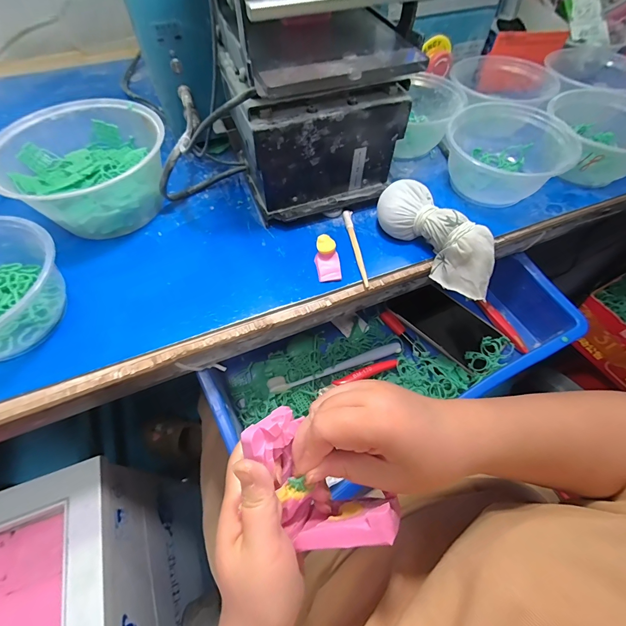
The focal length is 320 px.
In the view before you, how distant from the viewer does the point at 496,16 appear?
1.429 feet

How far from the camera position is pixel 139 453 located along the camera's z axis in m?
0.917

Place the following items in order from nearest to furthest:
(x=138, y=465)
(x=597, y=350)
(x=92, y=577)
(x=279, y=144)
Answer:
(x=279, y=144) → (x=92, y=577) → (x=597, y=350) → (x=138, y=465)

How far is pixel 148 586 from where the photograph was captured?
397 mm

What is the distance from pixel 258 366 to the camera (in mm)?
412

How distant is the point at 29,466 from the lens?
2.440ft

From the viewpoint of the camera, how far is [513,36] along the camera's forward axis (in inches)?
17.92

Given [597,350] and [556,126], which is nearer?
[556,126]

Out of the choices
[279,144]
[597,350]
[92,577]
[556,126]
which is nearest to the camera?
[279,144]

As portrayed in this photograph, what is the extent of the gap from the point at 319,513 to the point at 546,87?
0.584 m

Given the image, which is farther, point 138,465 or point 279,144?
point 138,465

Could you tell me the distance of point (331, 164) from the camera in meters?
0.331

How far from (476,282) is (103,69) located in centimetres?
69.6

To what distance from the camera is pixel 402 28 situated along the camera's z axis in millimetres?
269

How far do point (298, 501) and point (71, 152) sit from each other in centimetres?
44.5

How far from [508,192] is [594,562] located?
1.137ft

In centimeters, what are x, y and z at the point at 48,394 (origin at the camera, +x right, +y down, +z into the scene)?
(-21.8, 6.7, 26.3)

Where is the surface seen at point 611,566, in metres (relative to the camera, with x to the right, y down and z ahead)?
(0.156, 0.132, 0.166)

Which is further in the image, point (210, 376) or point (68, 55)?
point (68, 55)

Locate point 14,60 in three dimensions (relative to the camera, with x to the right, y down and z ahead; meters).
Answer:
(-0.521, -0.440, 0.556)

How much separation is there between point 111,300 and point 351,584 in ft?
1.069

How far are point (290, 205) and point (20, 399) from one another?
30.3 cm

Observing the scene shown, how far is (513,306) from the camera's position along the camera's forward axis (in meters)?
0.456
